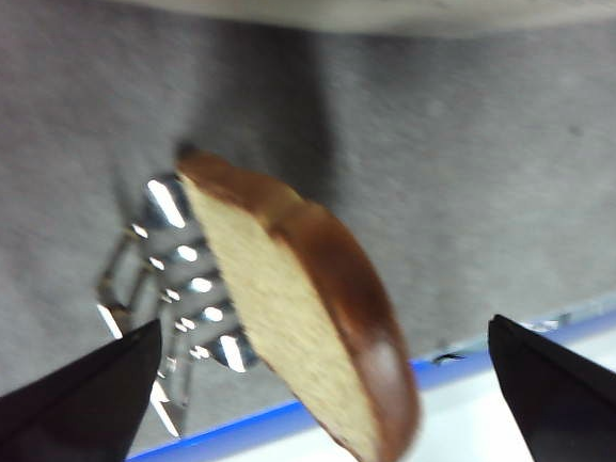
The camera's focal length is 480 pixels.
In gripper-forward terms, how far away is the slice located at (x=299, y=311) from the tips? A rough figure will do. Write missing for anything that's not in the picture.
3 centimetres
